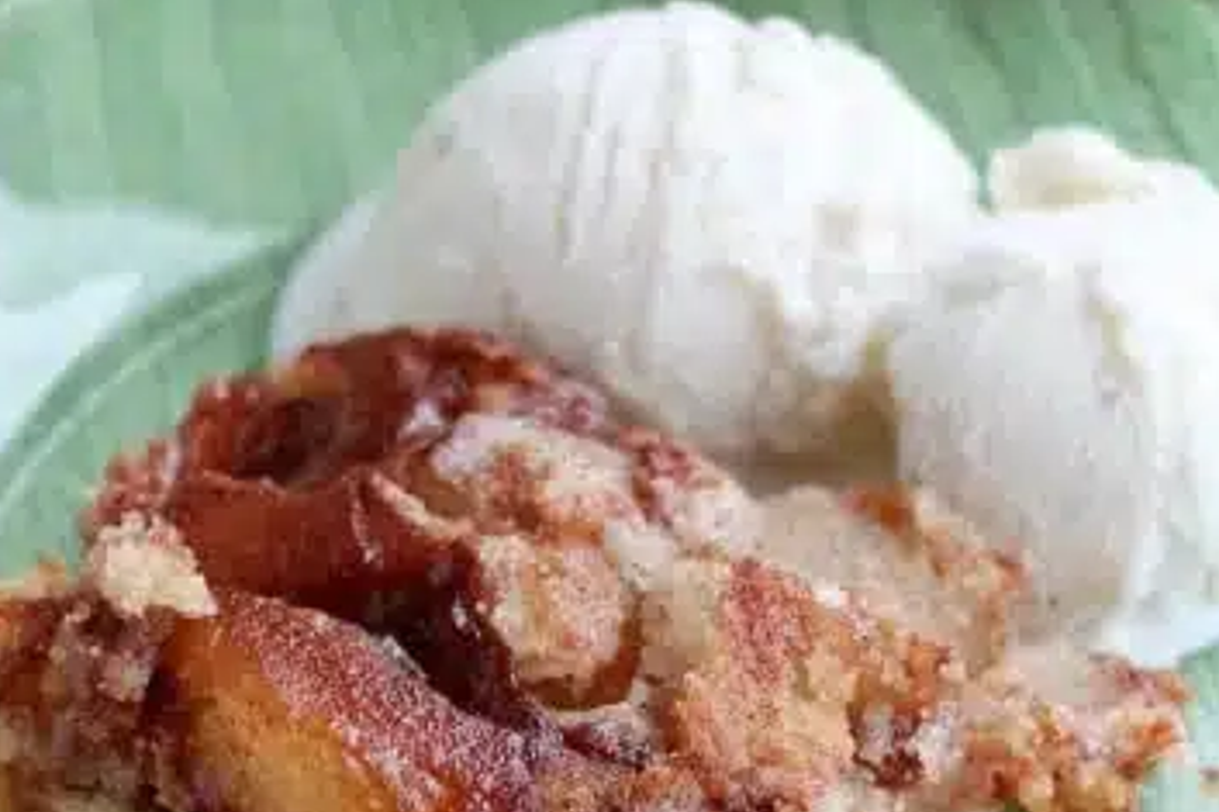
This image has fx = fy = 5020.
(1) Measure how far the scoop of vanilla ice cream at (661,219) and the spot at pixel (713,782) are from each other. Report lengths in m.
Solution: approx. 0.072 m
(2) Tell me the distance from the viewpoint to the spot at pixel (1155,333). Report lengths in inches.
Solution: approx. 17.3 in
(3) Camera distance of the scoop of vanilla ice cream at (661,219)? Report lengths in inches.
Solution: approx. 17.8 in
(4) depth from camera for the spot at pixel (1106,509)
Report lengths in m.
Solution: approx. 0.439 m
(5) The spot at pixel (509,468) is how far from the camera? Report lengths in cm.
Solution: approx. 42.0 cm
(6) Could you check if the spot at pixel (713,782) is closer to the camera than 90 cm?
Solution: yes
